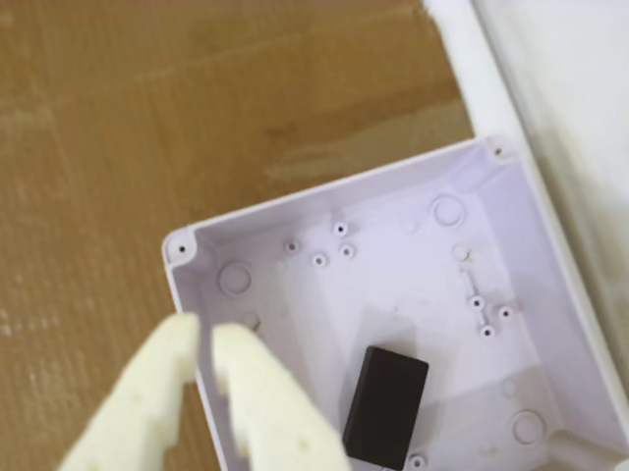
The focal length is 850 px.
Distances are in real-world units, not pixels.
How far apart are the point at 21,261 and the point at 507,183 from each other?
166mm

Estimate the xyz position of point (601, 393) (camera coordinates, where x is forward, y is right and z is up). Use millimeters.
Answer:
(270, 91, -53)

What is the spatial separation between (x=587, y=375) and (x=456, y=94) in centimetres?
11.0

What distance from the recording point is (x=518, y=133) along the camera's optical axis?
1.062 ft

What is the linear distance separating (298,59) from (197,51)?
0.037 meters

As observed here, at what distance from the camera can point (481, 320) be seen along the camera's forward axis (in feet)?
0.978

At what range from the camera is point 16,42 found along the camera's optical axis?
30.2 cm

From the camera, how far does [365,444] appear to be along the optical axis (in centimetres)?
27.5

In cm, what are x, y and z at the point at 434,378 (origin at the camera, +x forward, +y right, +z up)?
(29.5, 4.2, -5.3)

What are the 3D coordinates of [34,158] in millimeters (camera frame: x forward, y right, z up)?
(296, -97, 24)

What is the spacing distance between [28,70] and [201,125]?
0.208ft

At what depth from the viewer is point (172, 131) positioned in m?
0.300

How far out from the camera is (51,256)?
0.293 metres

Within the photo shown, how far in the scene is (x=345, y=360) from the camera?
293mm

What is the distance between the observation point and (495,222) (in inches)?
11.68

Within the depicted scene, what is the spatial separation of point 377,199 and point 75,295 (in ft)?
0.360

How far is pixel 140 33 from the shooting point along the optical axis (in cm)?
30.5

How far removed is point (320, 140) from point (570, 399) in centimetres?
12.5
